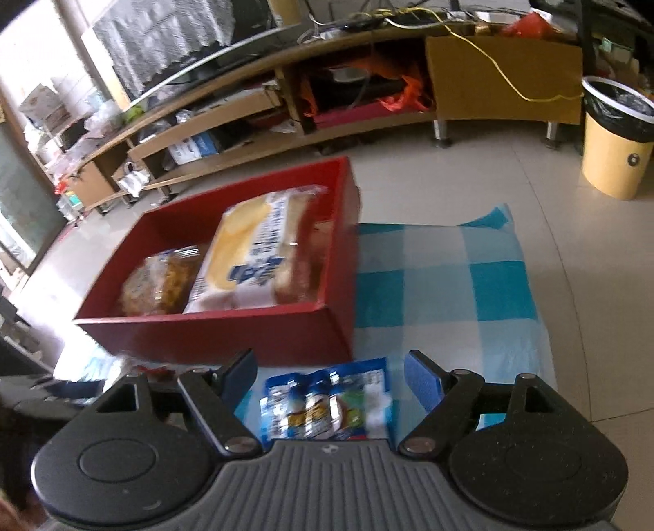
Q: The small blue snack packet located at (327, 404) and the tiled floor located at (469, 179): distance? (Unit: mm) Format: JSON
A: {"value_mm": 722}
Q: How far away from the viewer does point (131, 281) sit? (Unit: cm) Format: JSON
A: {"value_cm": 28.9}
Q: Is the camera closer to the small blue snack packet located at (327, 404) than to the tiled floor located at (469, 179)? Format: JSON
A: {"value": true}
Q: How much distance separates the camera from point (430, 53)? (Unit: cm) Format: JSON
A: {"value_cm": 54.3}
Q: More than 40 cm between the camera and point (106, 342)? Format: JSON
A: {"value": false}
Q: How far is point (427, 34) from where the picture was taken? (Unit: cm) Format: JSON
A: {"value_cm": 52.7}
